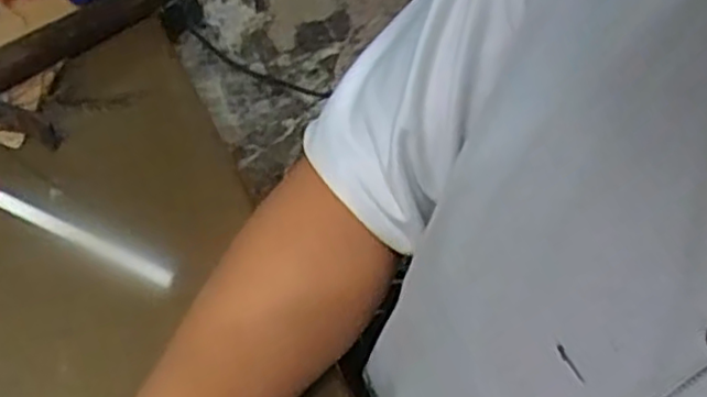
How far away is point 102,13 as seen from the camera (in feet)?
1.71

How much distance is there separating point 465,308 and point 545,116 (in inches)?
2.83

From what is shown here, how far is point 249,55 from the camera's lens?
0.59m

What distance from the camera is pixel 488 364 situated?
0.26m

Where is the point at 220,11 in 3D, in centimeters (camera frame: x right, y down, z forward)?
(-10.5, -14.9, 59.0)

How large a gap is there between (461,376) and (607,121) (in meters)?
0.10

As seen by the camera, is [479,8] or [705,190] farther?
[479,8]

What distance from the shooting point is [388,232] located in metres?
0.36

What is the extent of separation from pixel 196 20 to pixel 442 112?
36.5cm

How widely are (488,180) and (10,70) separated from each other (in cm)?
35.4

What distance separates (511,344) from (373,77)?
15.5 centimetres

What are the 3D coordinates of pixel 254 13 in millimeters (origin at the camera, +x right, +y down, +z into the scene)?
(-75, -141, 567)

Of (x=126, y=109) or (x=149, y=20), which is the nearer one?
(x=126, y=109)

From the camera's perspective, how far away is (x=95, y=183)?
0.44 m

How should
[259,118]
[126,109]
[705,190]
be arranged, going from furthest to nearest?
[259,118] > [126,109] > [705,190]

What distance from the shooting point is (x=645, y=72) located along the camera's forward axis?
0.22m

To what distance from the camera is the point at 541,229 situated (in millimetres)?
238

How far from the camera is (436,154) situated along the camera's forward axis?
0.33 m

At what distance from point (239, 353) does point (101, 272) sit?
127 mm

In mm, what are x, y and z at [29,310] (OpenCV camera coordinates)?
(-166, 58, 381)

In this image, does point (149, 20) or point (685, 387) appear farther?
point (149, 20)

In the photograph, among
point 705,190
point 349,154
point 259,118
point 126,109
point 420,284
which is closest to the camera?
point 705,190

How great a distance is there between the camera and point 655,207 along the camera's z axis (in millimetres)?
207
